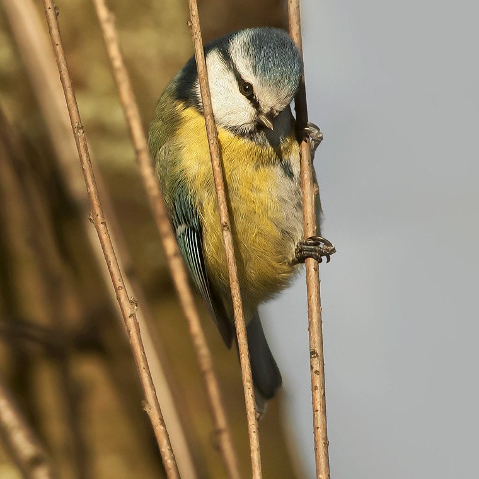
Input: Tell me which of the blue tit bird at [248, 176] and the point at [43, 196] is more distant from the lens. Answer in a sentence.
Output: Measured from the camera, the farther of the blue tit bird at [248, 176] and the point at [43, 196] is the point at [43, 196].
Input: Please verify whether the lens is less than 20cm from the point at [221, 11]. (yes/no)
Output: No.
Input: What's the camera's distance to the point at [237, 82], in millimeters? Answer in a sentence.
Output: The point at [237, 82] lies at roughly 304mm from the camera.
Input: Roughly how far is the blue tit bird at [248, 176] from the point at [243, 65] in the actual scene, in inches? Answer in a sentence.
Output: Measured point to point, the blue tit bird at [248, 176] and the point at [243, 65] are 1.2in apart.
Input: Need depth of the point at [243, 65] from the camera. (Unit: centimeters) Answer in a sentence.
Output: The point at [243, 65] lies at roughly 29.8cm from the camera.
